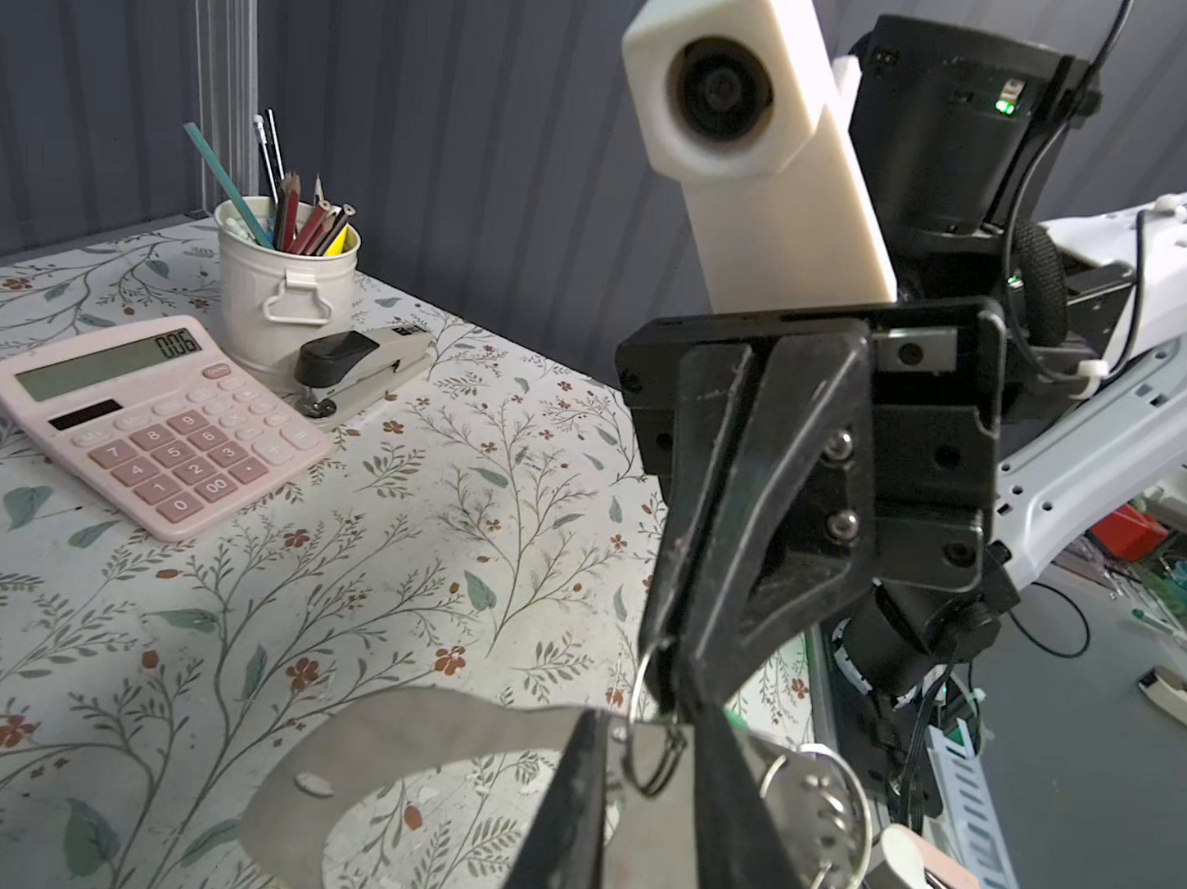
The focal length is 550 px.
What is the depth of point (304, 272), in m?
0.400
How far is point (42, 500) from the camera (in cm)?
31.4
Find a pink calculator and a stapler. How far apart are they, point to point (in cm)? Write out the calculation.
Pink calculator: at (132, 400), depth ~ 35.6 cm
Stapler: at (349, 366), depth ~ 42.4 cm
Offset across the image ~ 10.8 cm
Depth offset = 42.4 - 35.6 = 6.8 cm
Distance = sqrt(offset across the image**2 + depth offset**2) = sqrt(10.8**2 + 6.8**2) = 12.8 cm
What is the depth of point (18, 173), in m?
0.457
